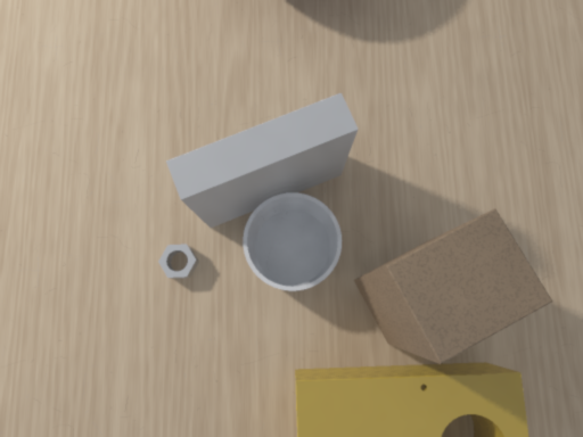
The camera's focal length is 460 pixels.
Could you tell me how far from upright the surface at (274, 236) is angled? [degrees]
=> 90 deg.
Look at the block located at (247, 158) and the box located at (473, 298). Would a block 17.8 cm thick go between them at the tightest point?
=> No.
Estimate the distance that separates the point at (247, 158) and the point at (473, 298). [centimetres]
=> 15.1 cm.
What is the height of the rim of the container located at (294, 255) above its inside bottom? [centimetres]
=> 3.4 cm.
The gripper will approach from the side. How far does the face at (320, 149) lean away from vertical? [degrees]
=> 1 deg.
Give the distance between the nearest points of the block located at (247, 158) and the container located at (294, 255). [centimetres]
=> 0.4 cm.
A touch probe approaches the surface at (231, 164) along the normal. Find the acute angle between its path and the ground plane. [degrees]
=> 90 deg.
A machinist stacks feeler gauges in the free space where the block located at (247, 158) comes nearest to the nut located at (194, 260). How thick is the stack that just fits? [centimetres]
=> 2.2 cm.
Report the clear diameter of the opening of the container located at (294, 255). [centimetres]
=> 6.7 cm.
